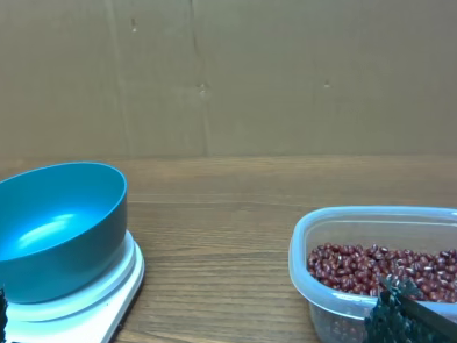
[INFO] Own-frame vertical gripper shift toward the scale seen at (61, 330): down
[INFO] end effector advance needed to reach the scale seen at (61, 330): 15 cm
[INFO] the scale seen at (61, 330) lateral displacement from the fingertips: left by 11 cm
